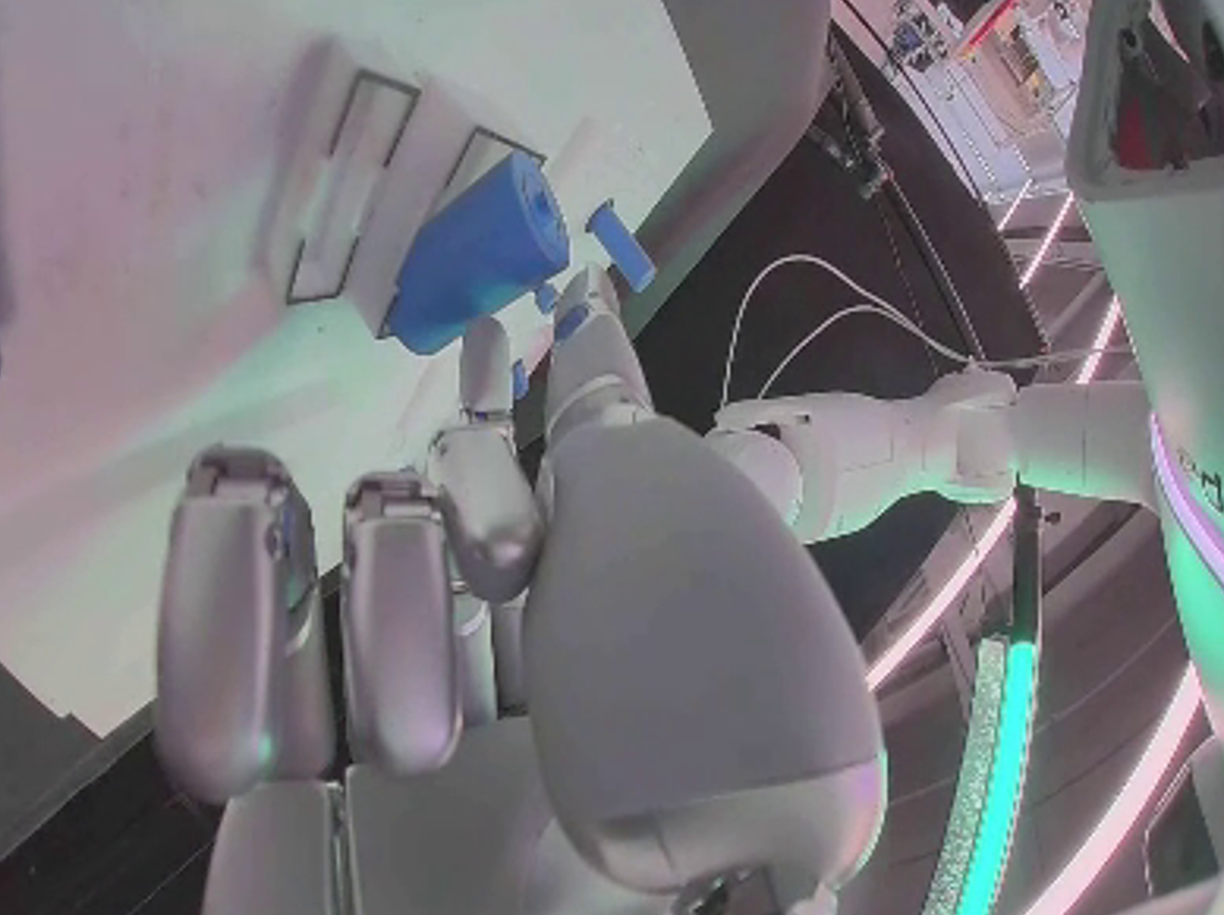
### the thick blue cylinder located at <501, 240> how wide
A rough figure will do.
I'd say 3 cm.

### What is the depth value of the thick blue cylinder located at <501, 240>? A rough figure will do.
11 cm or so.

